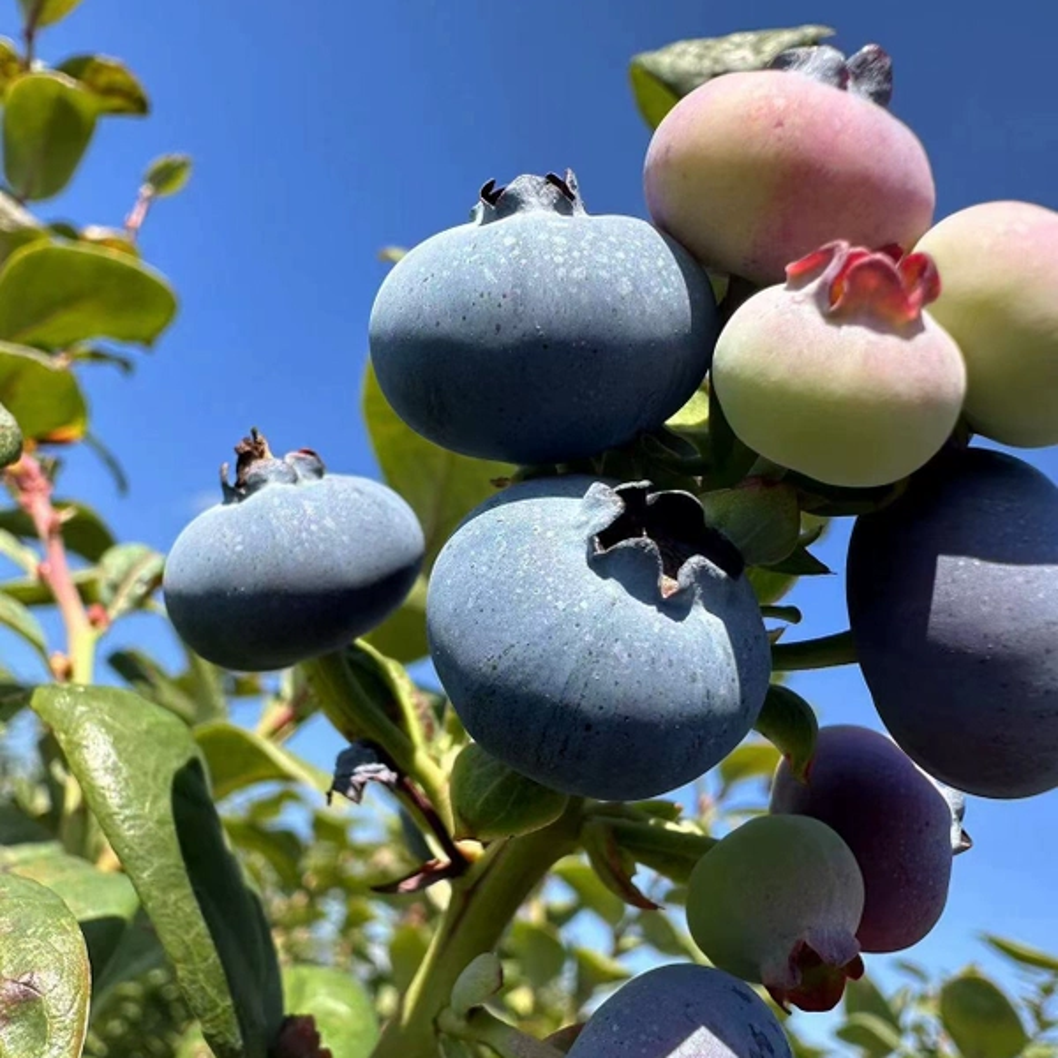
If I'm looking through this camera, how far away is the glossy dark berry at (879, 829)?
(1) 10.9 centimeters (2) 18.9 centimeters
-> 1
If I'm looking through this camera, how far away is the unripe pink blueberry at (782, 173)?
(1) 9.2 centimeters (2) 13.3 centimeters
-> 1
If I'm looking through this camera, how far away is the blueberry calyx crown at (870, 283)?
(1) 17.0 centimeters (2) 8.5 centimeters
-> 2
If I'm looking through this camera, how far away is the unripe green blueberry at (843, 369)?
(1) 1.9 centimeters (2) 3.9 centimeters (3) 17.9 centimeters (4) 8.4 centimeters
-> 4
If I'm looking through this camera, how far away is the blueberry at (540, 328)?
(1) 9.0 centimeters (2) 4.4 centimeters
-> 1
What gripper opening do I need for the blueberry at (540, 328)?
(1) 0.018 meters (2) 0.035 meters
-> 1
